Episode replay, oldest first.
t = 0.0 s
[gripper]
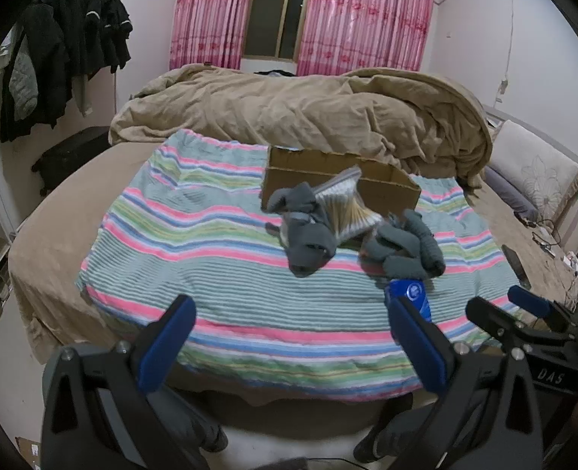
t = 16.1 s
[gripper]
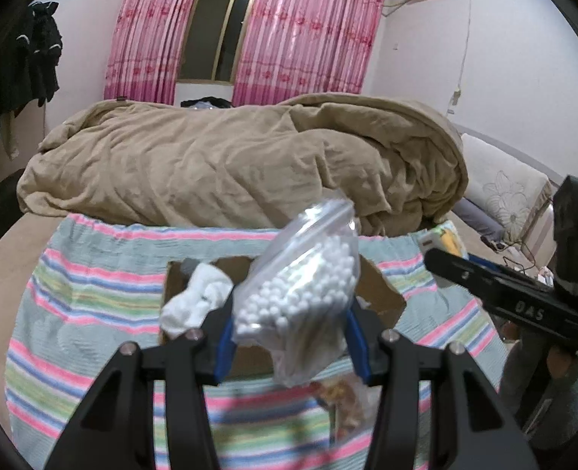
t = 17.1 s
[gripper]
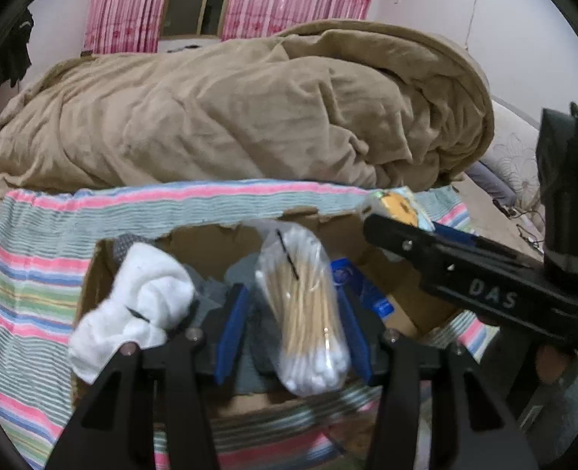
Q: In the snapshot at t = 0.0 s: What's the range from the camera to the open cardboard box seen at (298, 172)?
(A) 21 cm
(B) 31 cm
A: B
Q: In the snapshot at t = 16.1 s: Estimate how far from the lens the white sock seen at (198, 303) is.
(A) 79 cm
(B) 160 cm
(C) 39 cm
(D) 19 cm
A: D
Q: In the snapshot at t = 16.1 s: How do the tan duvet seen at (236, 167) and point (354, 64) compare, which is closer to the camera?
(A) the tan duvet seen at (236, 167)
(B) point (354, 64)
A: A
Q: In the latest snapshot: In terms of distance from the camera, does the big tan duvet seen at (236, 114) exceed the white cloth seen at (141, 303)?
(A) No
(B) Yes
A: B
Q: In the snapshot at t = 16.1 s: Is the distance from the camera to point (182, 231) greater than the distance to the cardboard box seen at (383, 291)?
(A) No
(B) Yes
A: B
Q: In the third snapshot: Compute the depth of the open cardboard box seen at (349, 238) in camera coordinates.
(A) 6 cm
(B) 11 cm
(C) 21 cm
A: C
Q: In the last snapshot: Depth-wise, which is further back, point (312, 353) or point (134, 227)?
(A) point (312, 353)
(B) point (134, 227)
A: B
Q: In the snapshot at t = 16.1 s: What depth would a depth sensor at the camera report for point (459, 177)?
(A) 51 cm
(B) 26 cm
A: A
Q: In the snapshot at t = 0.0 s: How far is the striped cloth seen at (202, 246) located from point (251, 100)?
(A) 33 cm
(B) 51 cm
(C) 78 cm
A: B
